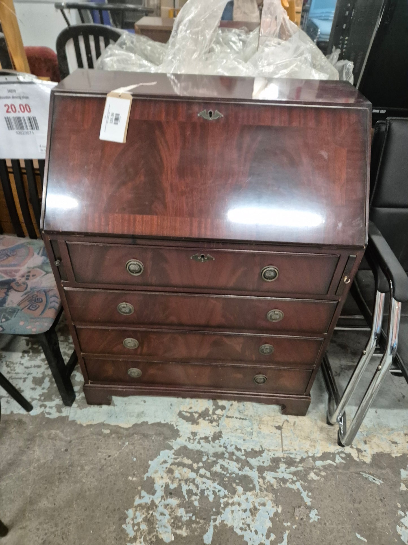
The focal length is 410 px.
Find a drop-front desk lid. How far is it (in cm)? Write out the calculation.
Position in the image: (210, 159)
Edge pixels: (47, 157), (365, 162)
Span in pixels = sqrt((365 - 47)^2 + (162 - 157)^2) = 318 px
Real span: about 73.0 cm
Depth = focal length * real span / span in pixels = 410 * 73.0 / 318 = 94.1 cm
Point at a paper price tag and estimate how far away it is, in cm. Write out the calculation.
Position in the image: (118, 113)
Edge pixels: (106, 139), (130, 85)
Span in pixels = sqrt((130 - 106)^2 + (139 - 85)^2) = 59 px
Real span: about 13.5 cm
Depth = focal length * real span / span in pixels = 410 * 13.5 / 59 = 93.8 cm
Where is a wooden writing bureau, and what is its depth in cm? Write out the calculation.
Position in the image: (205, 230)
Edge pixels: (150, 394), (259, 81)
Span in pixels = sqrt((259 - 150)^2 + (394 - 81)^2) = 331 px
Real span: about 76.7 cm
Depth = focal length * real span / span in pixels = 410 * 76.7 / 331 = 95.0 cm
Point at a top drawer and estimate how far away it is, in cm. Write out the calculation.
Position in the image: (202, 268)
Edge pixels: (72, 261), (333, 272)
Span in pixels = sqrt((333 - 72)^2 + (272 - 261)^2) = 261 px
Real span: about 63.6 cm
Depth = focal length * real span / span in pixels = 410 * 63.6 / 261 = 99.9 cm
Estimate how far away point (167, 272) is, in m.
1.00
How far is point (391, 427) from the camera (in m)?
1.34
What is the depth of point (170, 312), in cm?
108.7
